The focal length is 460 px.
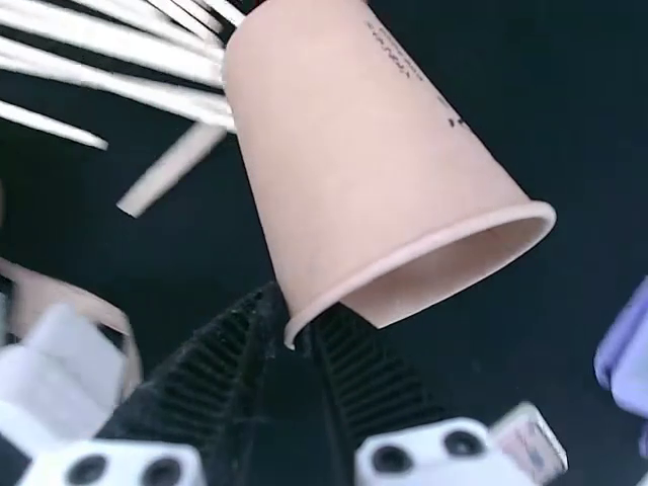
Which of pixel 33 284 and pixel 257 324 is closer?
pixel 257 324

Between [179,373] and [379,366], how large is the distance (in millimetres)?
43

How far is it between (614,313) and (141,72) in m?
0.328

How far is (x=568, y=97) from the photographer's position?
0.862ft

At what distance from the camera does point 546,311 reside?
30.2 centimetres

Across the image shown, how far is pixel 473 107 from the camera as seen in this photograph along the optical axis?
249 millimetres

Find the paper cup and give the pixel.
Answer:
[375, 171]

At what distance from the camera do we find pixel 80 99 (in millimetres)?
191

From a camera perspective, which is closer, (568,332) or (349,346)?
(349,346)

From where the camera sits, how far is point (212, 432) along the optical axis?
0.278 feet

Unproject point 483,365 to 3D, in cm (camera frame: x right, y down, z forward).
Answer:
(10.8, 8.4, 30.3)

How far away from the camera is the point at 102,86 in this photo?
7.45 inches

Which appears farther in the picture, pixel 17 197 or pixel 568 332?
pixel 568 332

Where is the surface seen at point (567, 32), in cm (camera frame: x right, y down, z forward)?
(13.6, -11.1, 25.1)

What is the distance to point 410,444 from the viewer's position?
78 millimetres

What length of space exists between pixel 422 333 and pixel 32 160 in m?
0.222

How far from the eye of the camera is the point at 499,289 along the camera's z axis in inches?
11.31

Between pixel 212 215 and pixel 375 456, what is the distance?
163mm
